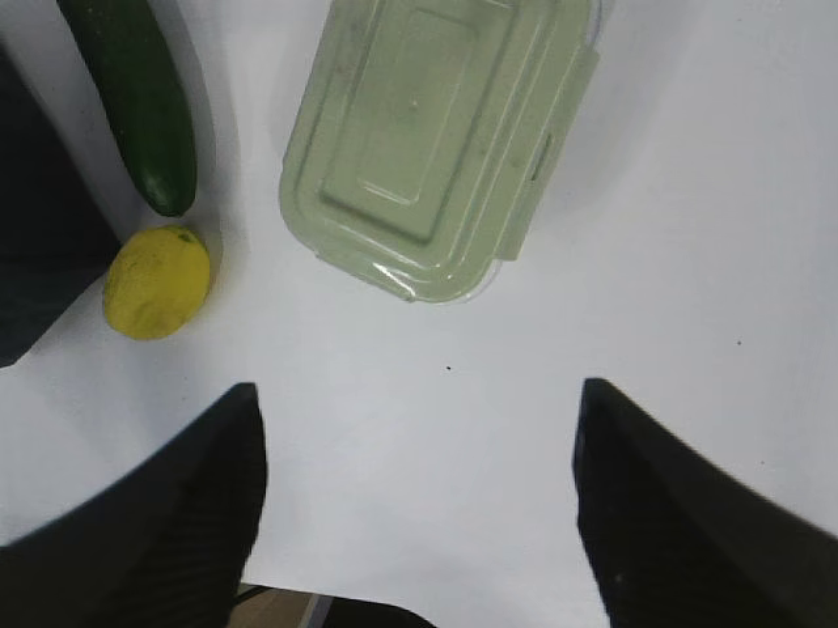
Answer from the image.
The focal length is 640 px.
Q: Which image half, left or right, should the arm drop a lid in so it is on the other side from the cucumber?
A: right
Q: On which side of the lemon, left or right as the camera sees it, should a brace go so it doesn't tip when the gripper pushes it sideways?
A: left
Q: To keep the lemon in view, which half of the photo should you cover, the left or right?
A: right
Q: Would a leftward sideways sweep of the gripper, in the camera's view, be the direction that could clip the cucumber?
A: yes
